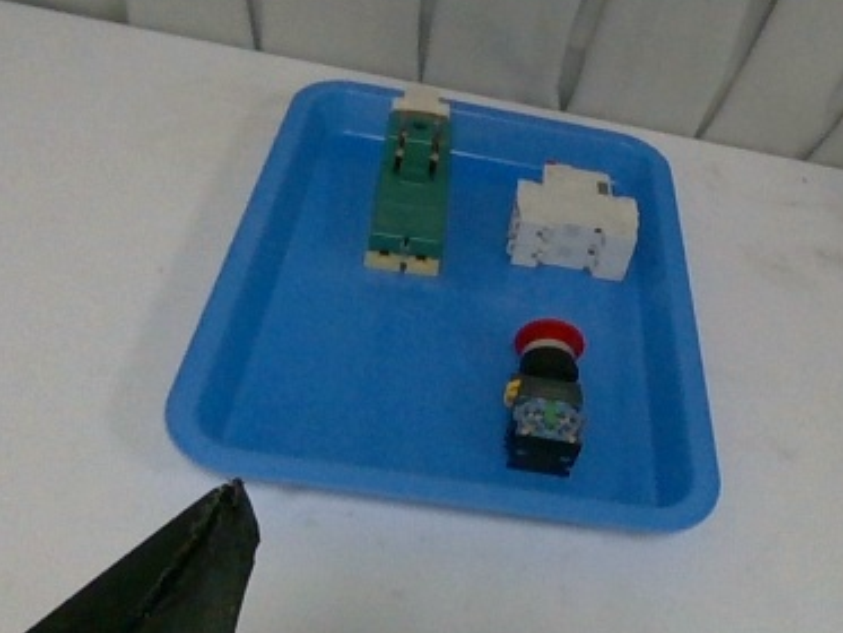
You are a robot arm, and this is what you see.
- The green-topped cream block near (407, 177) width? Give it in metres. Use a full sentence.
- The real width of the green-topped cream block near (407, 177) is roughly 0.041 metres.
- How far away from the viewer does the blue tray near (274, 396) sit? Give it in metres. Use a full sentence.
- The estimated depth of the blue tray near (274, 396) from the camera is 0.452 metres.
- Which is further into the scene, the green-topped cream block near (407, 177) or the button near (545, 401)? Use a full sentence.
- As for the green-topped cream block near (407, 177) and the button near (545, 401), the farther away is the green-topped cream block.
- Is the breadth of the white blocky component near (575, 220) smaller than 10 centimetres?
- Yes.
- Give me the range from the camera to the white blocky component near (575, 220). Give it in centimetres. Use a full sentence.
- Seen from the camera, the white blocky component near (575, 220) lies at a depth of 54.7 centimetres.
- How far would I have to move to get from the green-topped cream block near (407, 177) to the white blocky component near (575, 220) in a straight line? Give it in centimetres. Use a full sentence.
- The segment joining the green-topped cream block near (407, 177) and the white blocky component near (575, 220) has a length of 10.5 centimetres.
